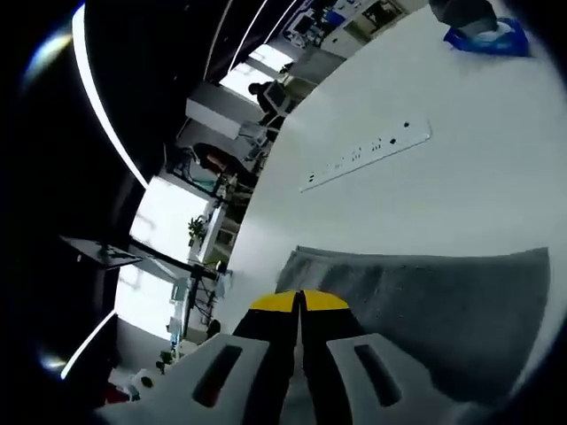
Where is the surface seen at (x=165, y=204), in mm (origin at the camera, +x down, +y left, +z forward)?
(-18, 3124, 3760)

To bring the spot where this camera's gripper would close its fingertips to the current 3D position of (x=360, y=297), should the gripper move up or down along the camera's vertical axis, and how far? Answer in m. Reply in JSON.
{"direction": "down", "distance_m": 0.042}

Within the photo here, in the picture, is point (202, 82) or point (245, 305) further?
point (202, 82)

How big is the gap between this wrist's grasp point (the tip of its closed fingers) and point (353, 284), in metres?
0.090

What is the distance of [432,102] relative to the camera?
17.6 centimetres

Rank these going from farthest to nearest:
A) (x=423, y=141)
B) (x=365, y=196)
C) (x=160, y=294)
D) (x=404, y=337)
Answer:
(x=160, y=294)
(x=365, y=196)
(x=423, y=141)
(x=404, y=337)

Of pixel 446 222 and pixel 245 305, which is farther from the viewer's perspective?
pixel 245 305

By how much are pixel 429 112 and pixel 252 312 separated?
0.287 metres

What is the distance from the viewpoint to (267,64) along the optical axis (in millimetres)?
4824

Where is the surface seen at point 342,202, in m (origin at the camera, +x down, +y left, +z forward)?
(-0.005, -0.074, 0.279)

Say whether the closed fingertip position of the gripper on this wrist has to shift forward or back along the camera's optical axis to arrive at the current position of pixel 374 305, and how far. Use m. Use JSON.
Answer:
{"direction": "forward", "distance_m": 0.025}

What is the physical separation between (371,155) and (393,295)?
0.200m

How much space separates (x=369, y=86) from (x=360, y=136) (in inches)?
6.52

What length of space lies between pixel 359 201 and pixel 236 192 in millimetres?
2173

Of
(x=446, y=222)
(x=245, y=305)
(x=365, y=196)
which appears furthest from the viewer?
(x=245, y=305)

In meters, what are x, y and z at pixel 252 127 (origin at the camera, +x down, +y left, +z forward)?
(-1.317, 0.711, 2.921)

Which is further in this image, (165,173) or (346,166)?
(165,173)

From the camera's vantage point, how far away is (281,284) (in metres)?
0.323

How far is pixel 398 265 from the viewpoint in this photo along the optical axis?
0.154m

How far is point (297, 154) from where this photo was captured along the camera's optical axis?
0.548m

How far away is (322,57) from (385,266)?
1.335 metres

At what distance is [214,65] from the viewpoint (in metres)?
3.508

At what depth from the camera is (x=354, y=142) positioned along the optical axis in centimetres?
31.2

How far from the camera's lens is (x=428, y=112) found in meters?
0.181

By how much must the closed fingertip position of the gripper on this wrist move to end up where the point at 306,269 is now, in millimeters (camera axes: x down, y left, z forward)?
(44, -9, 152)

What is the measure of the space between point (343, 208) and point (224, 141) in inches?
192.83

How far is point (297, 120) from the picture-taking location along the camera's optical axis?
29.12 inches
